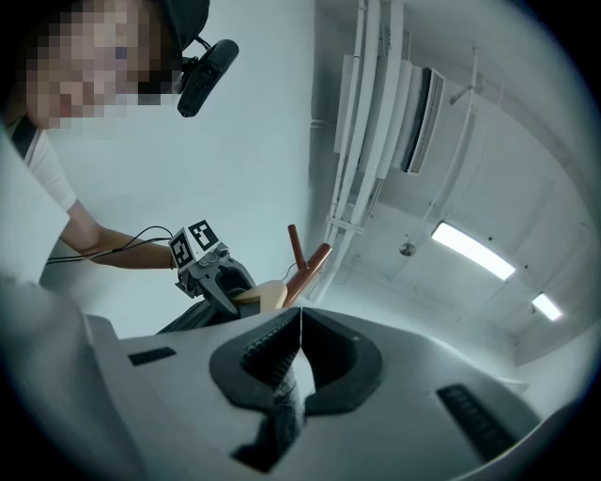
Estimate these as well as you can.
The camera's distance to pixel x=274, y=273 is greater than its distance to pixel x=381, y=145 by 61cm.
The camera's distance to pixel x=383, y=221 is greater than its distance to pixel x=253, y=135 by 104cm.
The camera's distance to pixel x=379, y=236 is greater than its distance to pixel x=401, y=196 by 44cm.
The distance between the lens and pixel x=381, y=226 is 171cm.
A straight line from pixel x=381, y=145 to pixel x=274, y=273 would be 148cm long.
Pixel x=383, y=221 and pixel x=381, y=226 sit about 9cm from each other.
